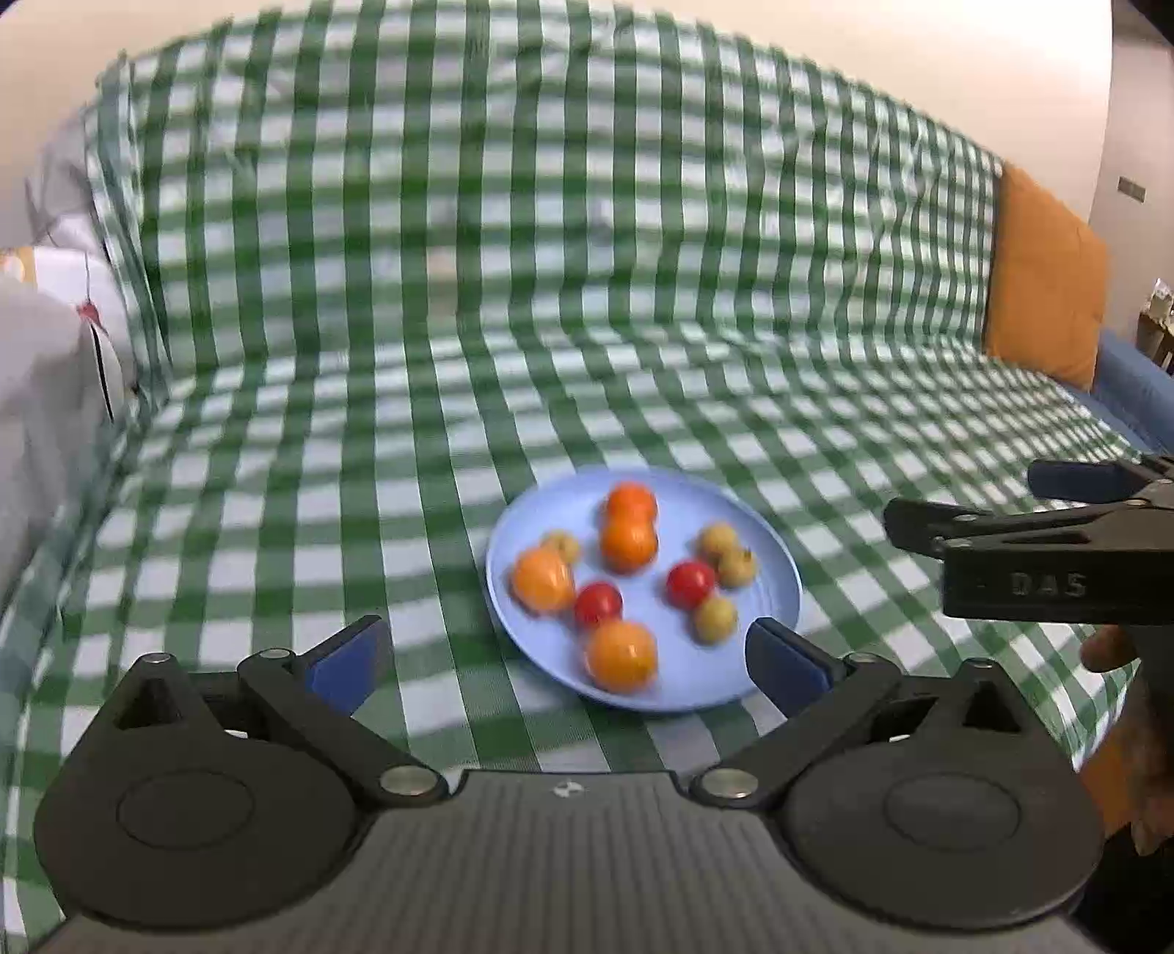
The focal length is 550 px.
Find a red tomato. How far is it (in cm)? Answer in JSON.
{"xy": [690, 581], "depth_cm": 32.5}
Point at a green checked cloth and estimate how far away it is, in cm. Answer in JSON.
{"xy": [430, 260], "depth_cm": 54.3}
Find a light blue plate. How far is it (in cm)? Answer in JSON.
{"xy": [698, 677], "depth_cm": 29.4}
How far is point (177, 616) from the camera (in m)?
0.273
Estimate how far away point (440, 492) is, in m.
0.402
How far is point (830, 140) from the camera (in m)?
0.605
